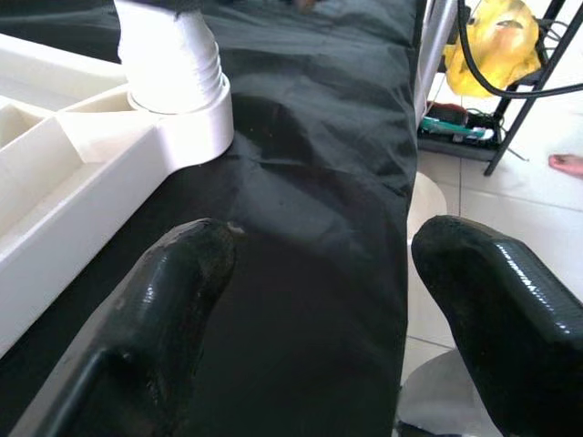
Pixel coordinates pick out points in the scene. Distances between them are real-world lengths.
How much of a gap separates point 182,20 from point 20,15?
10.83 inches

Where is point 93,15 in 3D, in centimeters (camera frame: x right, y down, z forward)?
(-18.8, -18.9, 34.6)

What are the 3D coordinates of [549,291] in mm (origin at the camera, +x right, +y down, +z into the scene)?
(44, 13, 63)

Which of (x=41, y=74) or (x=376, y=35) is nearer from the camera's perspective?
(x=41, y=74)

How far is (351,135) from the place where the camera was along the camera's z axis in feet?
0.86

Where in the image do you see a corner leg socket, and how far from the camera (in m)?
[178, 92], 0.199 m

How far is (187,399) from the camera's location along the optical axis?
0.07 meters

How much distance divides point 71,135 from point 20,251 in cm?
8.9

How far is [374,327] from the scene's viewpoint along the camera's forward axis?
0.18 m

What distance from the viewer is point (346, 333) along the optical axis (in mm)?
175

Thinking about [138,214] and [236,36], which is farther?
[236,36]

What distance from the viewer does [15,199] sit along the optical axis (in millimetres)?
193

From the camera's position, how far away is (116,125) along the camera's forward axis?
20.9 centimetres

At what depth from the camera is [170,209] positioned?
215mm

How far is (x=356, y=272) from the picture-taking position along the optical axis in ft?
0.65

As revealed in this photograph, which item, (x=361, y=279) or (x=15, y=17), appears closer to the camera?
(x=361, y=279)

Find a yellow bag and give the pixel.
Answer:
[506, 41]

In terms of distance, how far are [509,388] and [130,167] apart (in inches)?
7.35

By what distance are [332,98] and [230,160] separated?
0.10 meters
